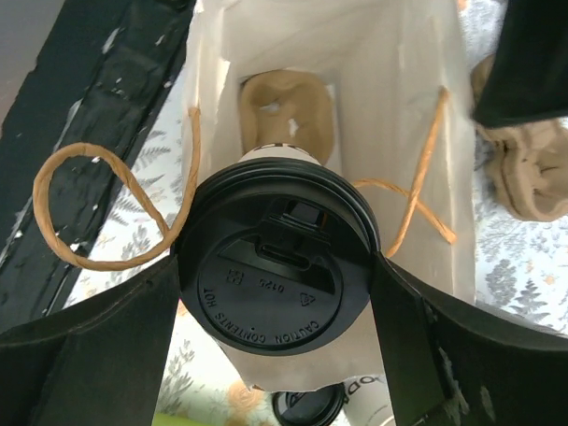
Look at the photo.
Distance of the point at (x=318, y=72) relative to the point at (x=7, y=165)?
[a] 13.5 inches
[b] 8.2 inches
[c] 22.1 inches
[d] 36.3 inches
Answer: a
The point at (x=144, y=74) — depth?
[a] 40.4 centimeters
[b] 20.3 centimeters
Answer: a
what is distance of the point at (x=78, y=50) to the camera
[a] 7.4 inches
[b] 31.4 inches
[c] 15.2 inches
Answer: c
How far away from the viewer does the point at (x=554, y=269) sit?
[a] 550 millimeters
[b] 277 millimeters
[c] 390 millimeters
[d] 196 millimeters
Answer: a
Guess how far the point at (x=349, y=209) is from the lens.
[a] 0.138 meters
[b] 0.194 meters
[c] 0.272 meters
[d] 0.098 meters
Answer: a
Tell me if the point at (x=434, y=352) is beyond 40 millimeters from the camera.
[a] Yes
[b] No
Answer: a
